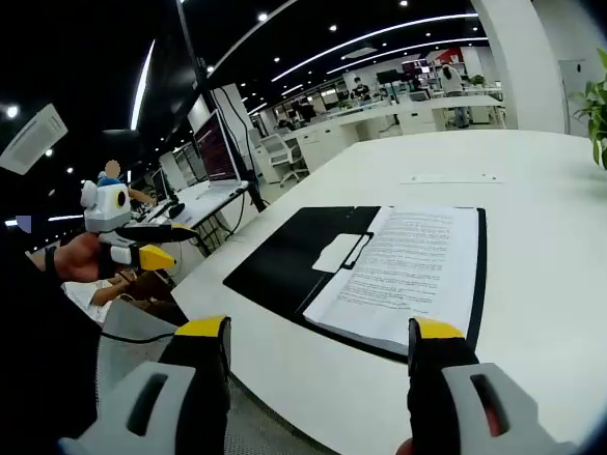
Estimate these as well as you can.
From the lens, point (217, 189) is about 74.3 cm away.
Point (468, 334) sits 17.1 cm from the camera.
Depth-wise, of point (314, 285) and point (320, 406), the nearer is point (320, 406).
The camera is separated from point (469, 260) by 24.4 cm.
